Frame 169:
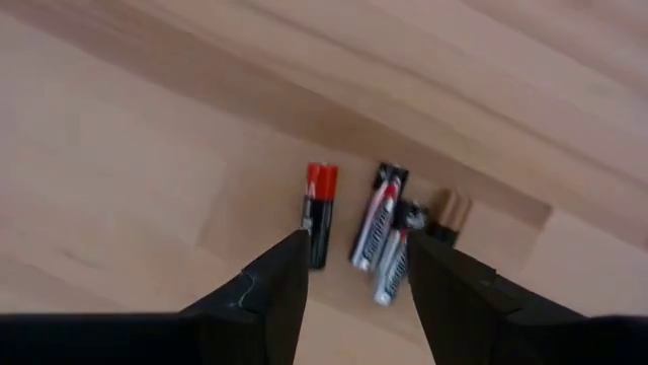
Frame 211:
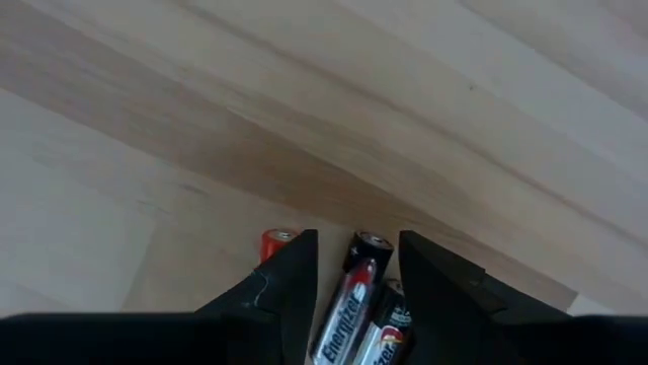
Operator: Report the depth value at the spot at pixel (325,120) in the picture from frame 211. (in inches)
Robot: 4.3 in.
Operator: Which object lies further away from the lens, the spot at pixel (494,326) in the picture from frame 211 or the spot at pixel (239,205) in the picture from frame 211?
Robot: The spot at pixel (239,205) in the picture from frame 211.
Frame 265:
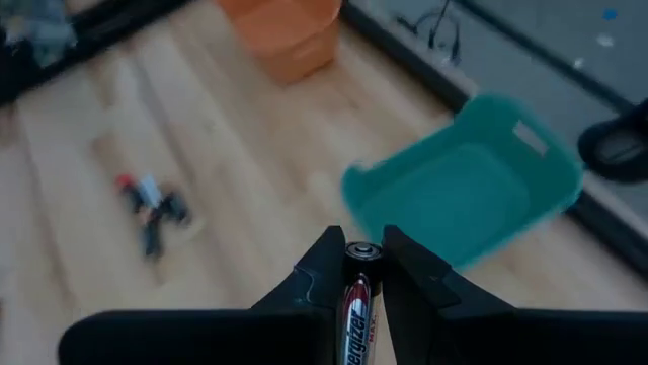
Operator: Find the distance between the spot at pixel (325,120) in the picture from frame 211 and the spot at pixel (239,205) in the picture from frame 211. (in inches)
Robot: 1.7 in.
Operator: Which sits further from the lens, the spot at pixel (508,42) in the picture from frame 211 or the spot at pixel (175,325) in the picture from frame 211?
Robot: The spot at pixel (508,42) in the picture from frame 211.
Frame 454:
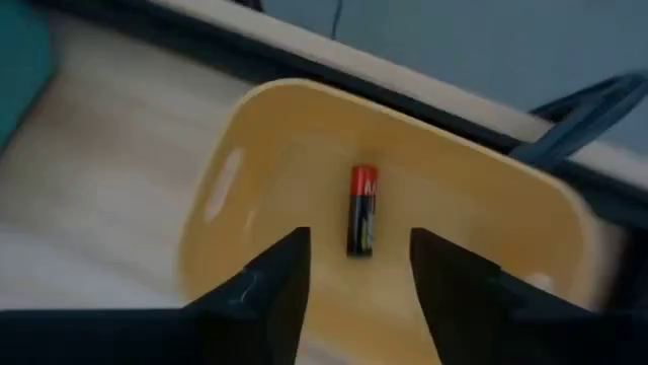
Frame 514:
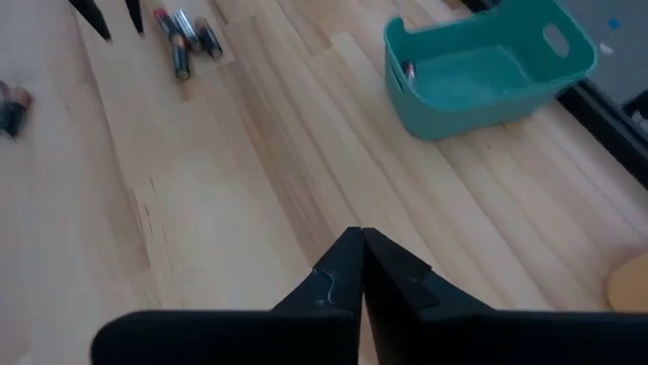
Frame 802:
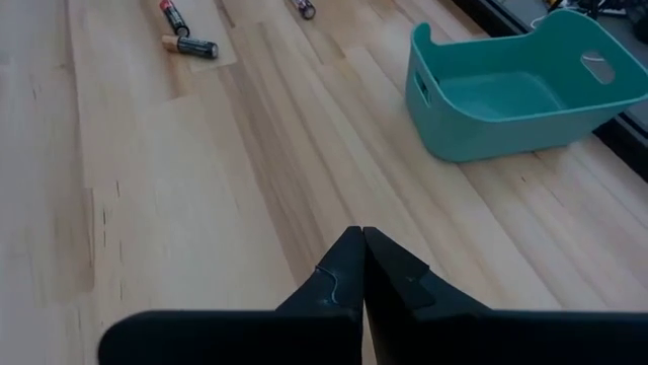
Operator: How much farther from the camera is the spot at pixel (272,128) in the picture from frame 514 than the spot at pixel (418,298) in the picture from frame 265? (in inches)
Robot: 9.2 in.
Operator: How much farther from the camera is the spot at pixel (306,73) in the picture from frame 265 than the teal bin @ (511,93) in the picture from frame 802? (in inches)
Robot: 3.0 in.
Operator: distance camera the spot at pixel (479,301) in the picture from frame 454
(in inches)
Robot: 2.6 in.
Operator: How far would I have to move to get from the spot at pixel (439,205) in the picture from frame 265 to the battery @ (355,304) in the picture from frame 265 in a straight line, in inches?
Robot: 8.4 in.
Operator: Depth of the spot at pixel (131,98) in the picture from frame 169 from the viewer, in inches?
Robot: 6.0 in.
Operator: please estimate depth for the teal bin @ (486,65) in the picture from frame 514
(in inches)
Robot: 12.5 in.
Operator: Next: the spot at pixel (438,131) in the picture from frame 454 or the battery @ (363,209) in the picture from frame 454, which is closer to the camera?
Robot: The spot at pixel (438,131) in the picture from frame 454.
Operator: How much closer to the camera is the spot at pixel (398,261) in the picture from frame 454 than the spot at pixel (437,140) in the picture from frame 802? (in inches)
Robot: 2.2 in.
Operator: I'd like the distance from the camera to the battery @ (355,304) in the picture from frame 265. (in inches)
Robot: 3.4 in.
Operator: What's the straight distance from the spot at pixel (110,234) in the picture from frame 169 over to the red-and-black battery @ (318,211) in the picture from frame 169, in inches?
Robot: 4.2 in.
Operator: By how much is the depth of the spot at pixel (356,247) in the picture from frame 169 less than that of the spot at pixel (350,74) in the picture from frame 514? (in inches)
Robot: 6.6 in.
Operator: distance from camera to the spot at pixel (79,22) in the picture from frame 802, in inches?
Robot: 12.5 in.
